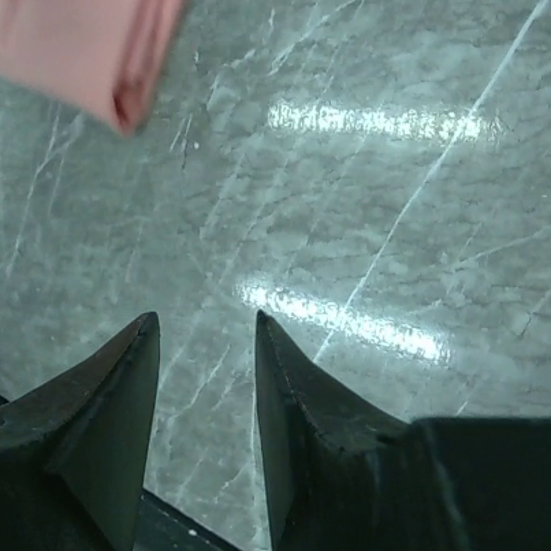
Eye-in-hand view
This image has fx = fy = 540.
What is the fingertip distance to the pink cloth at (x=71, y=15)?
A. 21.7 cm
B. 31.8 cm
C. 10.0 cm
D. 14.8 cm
B

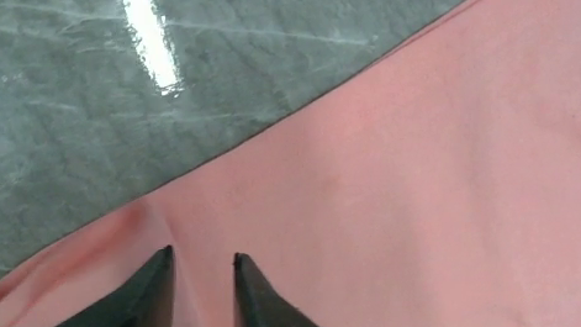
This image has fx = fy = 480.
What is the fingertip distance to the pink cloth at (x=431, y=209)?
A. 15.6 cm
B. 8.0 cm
A

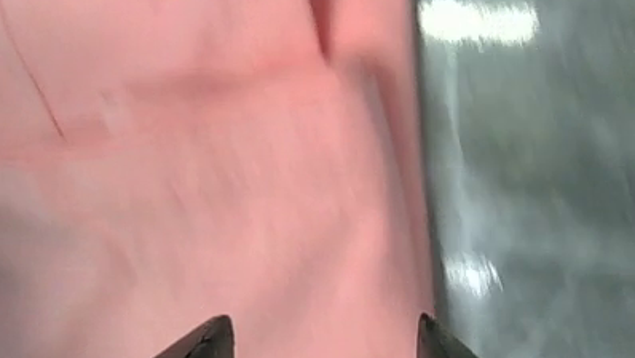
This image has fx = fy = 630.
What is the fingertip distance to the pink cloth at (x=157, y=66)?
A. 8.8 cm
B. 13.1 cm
B

